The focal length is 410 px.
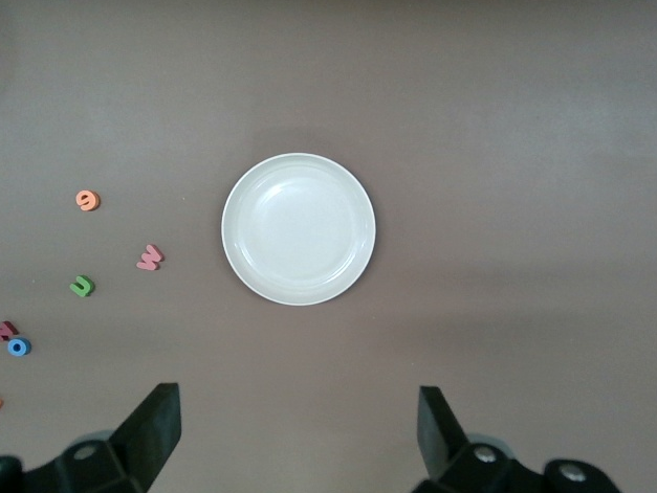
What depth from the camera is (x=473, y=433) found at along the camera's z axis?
1.935 feet

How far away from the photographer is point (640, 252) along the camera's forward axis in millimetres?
555

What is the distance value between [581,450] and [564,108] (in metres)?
0.493

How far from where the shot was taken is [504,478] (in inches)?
3.78

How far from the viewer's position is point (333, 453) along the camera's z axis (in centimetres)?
59.6

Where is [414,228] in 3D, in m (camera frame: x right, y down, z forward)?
(0.116, -0.024, 0.548)

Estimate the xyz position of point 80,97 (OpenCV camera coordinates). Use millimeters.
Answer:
(-321, -192, 520)

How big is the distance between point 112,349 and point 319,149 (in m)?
0.403

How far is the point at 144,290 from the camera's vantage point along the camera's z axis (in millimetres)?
558

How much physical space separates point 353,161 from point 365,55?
13.4cm

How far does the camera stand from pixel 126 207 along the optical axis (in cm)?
54.1

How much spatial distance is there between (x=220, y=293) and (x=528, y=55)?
1.685 feet

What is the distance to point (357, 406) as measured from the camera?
585 millimetres

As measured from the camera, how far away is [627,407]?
1.916 feet

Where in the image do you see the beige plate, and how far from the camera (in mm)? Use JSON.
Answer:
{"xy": [299, 228], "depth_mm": 543}

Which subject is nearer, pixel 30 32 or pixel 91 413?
pixel 30 32

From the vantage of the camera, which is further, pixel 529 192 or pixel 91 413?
pixel 91 413
